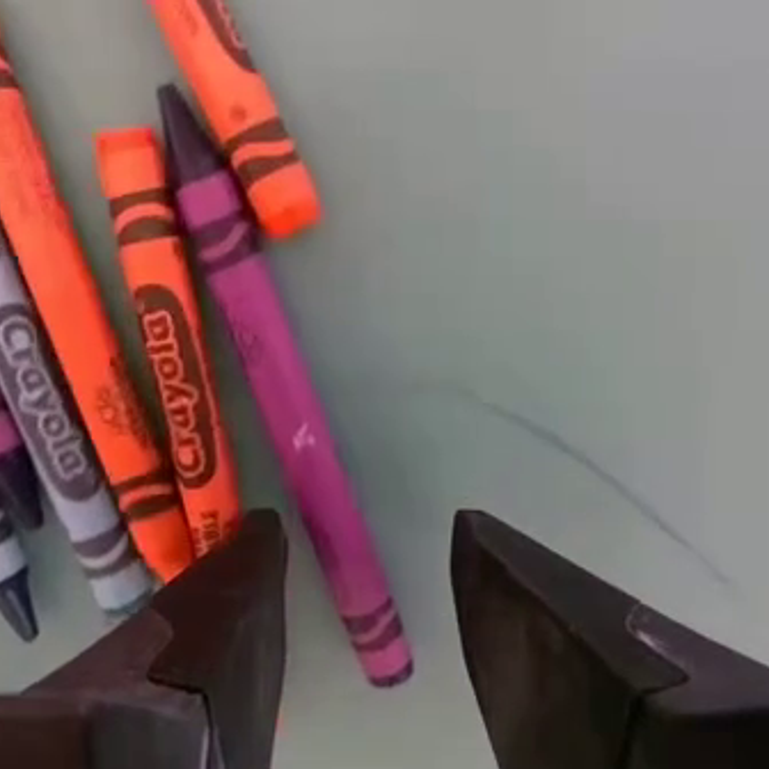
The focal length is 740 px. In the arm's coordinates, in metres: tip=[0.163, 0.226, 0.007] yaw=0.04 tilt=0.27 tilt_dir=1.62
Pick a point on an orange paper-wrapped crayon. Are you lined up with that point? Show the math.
Orange paper-wrapped crayon: at (127, 149)
Spot straight below the gripper: (368, 548)
Offset right in the picture ≈ -0.030 m
Offset up in the picture ≈ 0.053 m
Picture right, in the arm's axes = (cos(yaw), sin(yaw)) = (cos(0.04), sin(0.04)) = (0.999, 0.040)
Picture up, in the arm's axes = (-sin(yaw), cos(yaw)) = (-0.040, 0.999)
Move = offset right × picture right + offset up × picture up = -0.030 × (0.999, 0.040) + 0.053 × (-0.040, 0.999) = (-0.032, 0.052) m
Goal = tip + move = (0.163, 0.226) + (-0.032, 0.052) = (0.131, 0.278) m
Length of the move = √((-0.032)² + 0.052²) = 0.061 m
Lined up (within 0.02 m)? 0.061 ≥ 0.02, so no
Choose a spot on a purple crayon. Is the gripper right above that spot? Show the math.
Purple crayon: at (218, 220)
Spot straight below the gripper: (368, 548)
Offset right in the picture ≈ -0.019 m
Offset up in the picture ≈ 0.045 m
Picture right, in the arm's axes = (cos(yaw), sin(yaw)) = (cos(0.04), sin(0.04)) = (0.999, 0.040)
Picture up, in the arm's axes = (-sin(yaw), cos(yaw)) = (-0.040, 0.999)
Move = offset right × picture right + offset up × picture up = -0.019 × (0.999, 0.040) + 0.045 × (-0.040, 0.999) = (-0.021, 0.044) m
Goal = tip + move = (0.163, 0.226) + (-0.021, 0.044) = (0.142, 0.270) m
Length of the move = √((-0.021)² + 0.044²) = 0.049 m
Lined up (within 0.02 m)? 0.049 ≥ 0.02, so no
